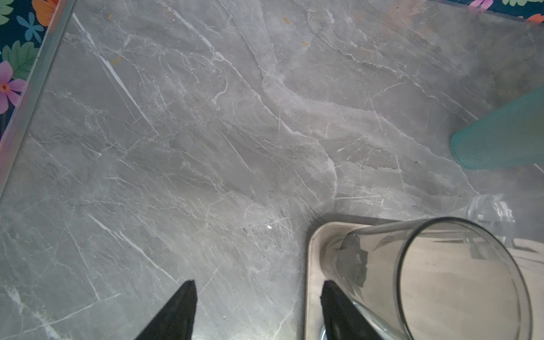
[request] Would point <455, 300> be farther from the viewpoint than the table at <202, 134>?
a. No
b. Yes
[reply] a
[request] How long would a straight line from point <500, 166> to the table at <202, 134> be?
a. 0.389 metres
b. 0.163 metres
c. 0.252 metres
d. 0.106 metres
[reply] a
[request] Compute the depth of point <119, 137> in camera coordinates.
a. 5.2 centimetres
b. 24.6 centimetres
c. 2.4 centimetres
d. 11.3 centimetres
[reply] b
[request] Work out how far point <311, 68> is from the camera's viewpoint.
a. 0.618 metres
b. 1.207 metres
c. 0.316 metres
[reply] c
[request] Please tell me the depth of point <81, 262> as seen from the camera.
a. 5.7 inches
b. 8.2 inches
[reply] b
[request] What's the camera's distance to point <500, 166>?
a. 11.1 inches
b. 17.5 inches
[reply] a
